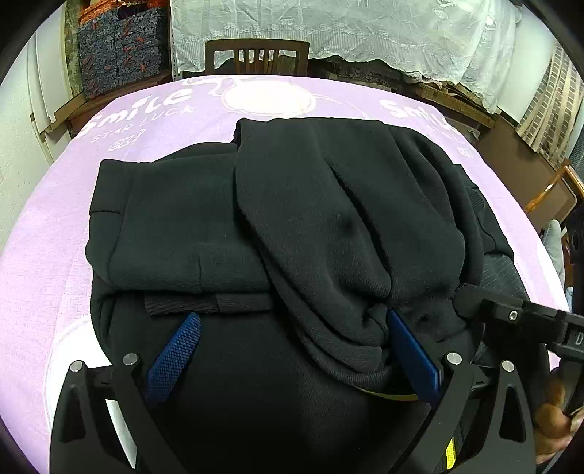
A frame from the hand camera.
Prompt: Estimate depth: the black garment near (277, 219). (in meters) Digits only.
Response: 0.111

Prompt: What's the range from the camera to the surface at (114, 324) (meters)? Digits only.
Response: 0.096

Prompt: how far between the black garment near (277, 219) and the surface at (418, 277)
(in meters) Digits only.
Response: 0.076

Prompt: How far is the surface at (164, 193) from me, looking through this camera (meters)? Digits only.
Response: 0.133

